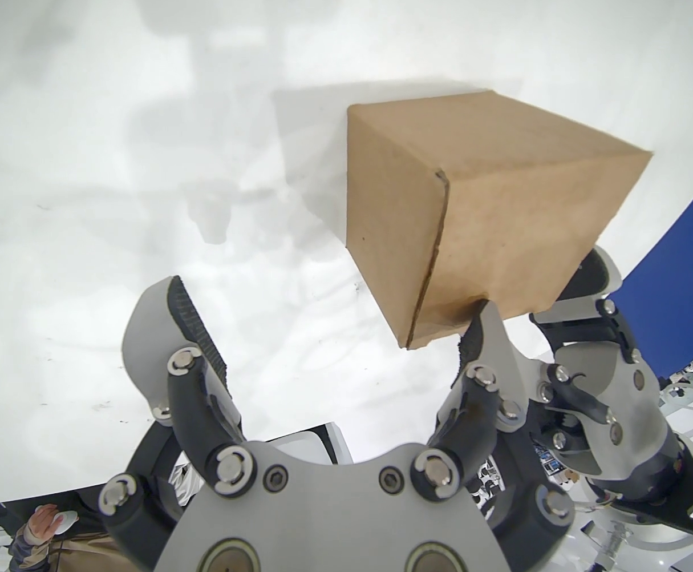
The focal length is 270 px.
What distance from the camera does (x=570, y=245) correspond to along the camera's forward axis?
116 millimetres

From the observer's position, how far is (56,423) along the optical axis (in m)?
0.202

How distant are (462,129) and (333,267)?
0.109m

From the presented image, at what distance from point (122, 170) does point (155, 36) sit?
0.174 ft

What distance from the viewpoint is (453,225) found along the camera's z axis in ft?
0.295

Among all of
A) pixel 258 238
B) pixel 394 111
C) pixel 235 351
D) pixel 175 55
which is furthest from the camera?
pixel 235 351

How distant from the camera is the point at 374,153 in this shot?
111 millimetres

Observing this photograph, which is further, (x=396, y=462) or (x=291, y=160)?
(x=291, y=160)

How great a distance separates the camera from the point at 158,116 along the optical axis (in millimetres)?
100

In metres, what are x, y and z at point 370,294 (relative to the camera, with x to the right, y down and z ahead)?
(0.019, 0.007, 0.220)

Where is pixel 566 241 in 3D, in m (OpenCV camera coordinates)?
(0.092, -0.018, 0.114)

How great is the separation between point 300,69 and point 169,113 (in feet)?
0.180

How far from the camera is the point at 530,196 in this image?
9.2cm

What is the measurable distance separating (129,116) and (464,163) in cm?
12.3

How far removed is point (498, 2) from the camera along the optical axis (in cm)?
11.1

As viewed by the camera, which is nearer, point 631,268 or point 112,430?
point 112,430

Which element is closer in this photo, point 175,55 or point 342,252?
point 175,55

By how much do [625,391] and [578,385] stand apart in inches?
0.88

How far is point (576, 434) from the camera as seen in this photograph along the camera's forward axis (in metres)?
0.142

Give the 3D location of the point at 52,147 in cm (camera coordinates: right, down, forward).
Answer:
(-11.5, -5.4, 9.3)

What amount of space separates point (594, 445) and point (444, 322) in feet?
0.360

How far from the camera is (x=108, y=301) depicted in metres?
0.146

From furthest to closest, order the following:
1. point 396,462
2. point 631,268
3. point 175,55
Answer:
point 631,268
point 175,55
point 396,462
